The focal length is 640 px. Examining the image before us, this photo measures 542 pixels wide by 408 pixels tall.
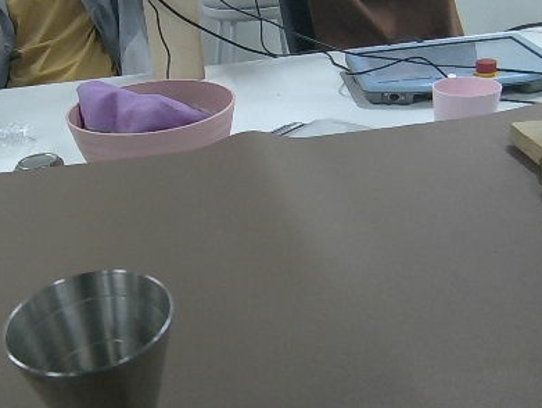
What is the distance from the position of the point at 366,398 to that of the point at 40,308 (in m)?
0.171

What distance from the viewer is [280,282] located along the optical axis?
0.392 m

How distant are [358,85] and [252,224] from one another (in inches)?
26.20

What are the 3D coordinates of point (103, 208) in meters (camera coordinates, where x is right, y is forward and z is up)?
(-0.130, 0.491, -0.004)

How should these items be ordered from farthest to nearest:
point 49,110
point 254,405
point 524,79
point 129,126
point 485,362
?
1. point 49,110
2. point 524,79
3. point 129,126
4. point 485,362
5. point 254,405

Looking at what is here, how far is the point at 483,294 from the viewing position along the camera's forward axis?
1.219 ft

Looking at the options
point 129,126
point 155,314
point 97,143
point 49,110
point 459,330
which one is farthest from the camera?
point 49,110

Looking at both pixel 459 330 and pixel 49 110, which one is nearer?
pixel 459 330

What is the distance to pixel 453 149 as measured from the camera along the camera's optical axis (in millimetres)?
554

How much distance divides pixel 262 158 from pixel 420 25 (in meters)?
1.148

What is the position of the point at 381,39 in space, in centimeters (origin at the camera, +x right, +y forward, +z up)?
(26.8, 158.8, 39.9)

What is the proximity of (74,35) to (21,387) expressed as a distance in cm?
126.3

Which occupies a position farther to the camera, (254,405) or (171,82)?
(171,82)

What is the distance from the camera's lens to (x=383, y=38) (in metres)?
1.588

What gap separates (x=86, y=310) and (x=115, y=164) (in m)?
0.383

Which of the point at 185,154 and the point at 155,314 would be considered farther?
the point at 185,154

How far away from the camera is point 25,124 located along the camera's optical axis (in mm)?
1001

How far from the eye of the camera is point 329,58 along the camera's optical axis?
1224 millimetres

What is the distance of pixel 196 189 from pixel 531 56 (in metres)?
0.734

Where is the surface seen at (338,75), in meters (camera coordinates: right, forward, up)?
(0.117, 1.128, 0.223)

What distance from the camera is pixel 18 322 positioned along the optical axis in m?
0.182

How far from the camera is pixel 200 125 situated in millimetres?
671

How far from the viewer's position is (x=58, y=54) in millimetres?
1434
